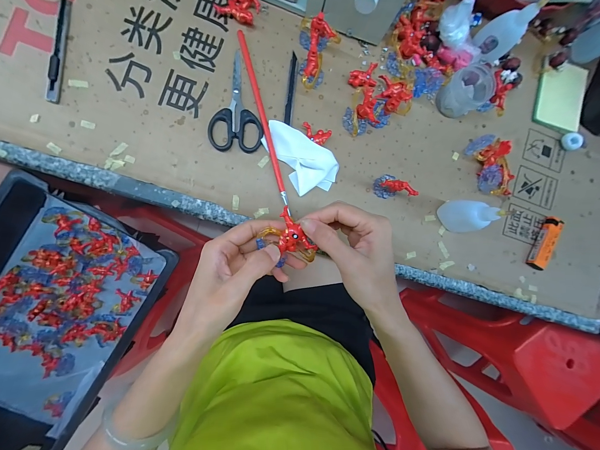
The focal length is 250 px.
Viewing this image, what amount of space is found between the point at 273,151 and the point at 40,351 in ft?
2.019

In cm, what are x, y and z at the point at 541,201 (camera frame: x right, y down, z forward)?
(37.4, -3.6, 39.1)

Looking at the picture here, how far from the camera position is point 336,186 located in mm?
340

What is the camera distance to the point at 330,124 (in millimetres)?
343

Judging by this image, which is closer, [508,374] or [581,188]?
[581,188]

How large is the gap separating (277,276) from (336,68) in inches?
11.43

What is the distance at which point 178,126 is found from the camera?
0.315 meters

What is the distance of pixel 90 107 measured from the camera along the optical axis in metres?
0.302

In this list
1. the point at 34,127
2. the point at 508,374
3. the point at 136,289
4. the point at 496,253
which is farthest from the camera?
the point at 508,374

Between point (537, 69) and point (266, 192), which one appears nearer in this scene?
point (266, 192)

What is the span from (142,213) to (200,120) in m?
0.706

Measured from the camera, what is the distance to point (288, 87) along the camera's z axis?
1.095 ft

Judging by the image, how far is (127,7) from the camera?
31.0 cm

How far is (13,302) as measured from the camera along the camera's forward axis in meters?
0.488

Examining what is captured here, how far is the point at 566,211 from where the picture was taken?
1.394 feet

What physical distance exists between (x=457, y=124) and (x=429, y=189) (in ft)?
0.363

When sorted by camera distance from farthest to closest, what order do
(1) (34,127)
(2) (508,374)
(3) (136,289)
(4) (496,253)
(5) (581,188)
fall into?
(2) (508,374) → (3) (136,289) → (5) (581,188) → (4) (496,253) → (1) (34,127)

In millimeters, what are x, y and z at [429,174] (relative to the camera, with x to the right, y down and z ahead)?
(184, -71, 358)

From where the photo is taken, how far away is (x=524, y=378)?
2.197 ft

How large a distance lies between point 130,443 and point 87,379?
0.376 meters

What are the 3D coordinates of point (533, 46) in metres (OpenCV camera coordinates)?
(0.366, -0.280, 0.396)

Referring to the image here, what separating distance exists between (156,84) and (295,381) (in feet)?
1.356

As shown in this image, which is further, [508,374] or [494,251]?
[508,374]
